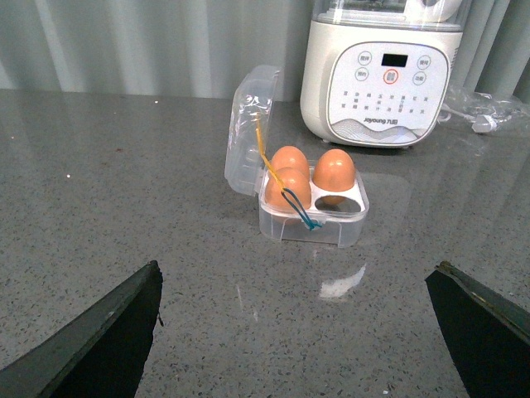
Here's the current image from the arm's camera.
What is the forward (approach-axis) distance from the jaw tips to the box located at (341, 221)? Tell me briefly. -> I'd say 164 millimetres.
How far to the left or right of where the gripper is pointing is the box? Tell me briefly. -> From here, 58 millimetres to the right.
